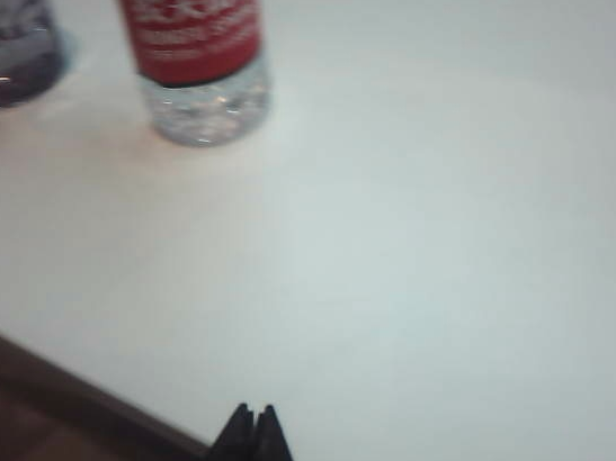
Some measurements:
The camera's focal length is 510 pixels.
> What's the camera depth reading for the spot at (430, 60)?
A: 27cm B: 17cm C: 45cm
A
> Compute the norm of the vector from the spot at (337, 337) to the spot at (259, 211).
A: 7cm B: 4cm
A
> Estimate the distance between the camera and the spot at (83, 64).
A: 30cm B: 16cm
A
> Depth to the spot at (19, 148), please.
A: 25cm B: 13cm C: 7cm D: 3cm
A
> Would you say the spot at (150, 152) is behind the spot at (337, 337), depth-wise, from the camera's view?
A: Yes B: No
A
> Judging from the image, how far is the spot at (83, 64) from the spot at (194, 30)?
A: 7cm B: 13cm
B
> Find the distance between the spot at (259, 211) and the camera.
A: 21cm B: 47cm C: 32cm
A
